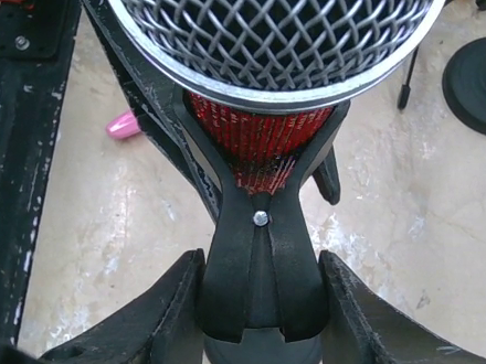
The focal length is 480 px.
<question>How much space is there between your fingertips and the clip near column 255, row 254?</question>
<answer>Roughly 2.5 centimetres.</answer>
